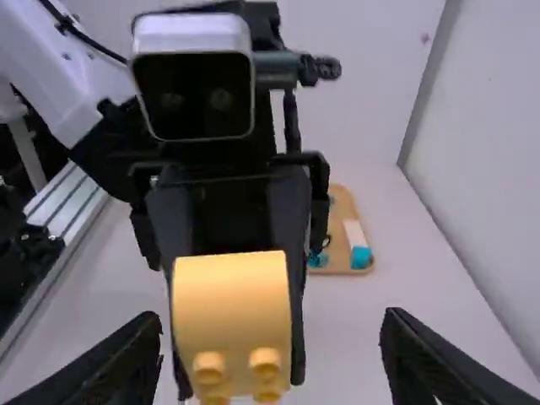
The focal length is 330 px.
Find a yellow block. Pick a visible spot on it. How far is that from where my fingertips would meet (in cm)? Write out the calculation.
Where the fingertips would meet: at (273, 327), depth: about 9.5 cm
Yellow block: at (231, 305), depth: about 8.6 cm
Ahead = object depth - fingertip depth = 8.6 - 9.5 = -0.9 cm
Right of the fingertips: about -1.1 cm
Down from the fingertips: about -0.9 cm
Distance = sqrt(ahead^2 + right^2 + down^2) = sqrt((-0.9)^2 + (-1.1)^2 + (-0.9)^2) = 1.7 cm
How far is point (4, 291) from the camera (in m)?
0.40
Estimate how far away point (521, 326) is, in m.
0.48
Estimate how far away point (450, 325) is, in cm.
48.5
